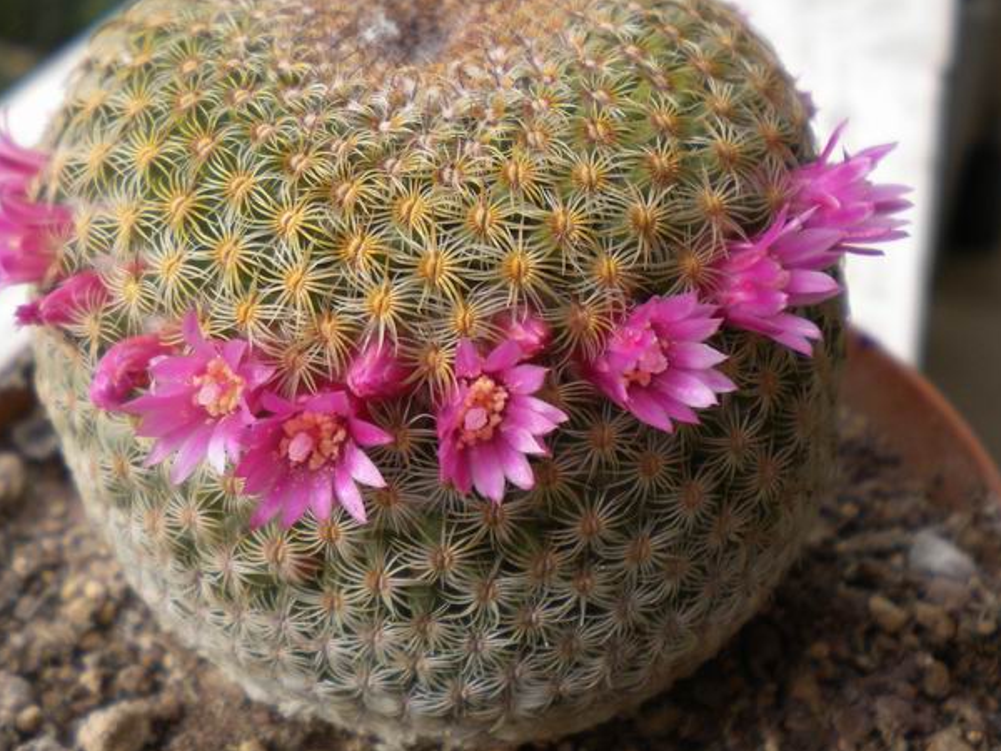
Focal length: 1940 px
Q1. Measure the cactus crown near column 439, row 324 to the pink flower near column 12, row 219, straight line. Answer in m. Digits only.
A1. 0.05

Q2. Estimate the distance between the camera and the cactus crown near column 439, row 324. Answer in m. Digits only.
A2. 0.20

Q3. How far is the pink flower near column 12, row 219 from me, looking through this camera? Answer in m. Digits only.
A3. 0.22

